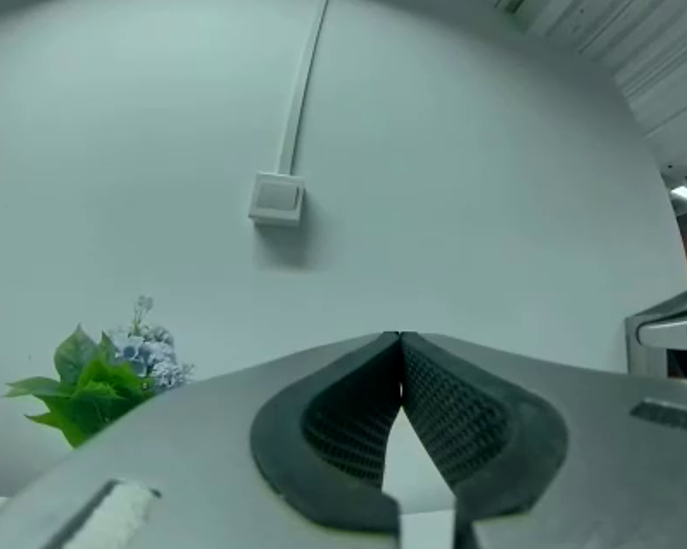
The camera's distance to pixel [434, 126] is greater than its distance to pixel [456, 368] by 0.464 metres.
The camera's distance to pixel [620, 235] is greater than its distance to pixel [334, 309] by 0.147 metres.
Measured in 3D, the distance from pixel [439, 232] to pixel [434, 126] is 0.281 metres.
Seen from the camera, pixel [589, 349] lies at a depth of 0.543 metres.
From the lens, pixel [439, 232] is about 0.516 metres away.
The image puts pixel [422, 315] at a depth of 0.493 metres.
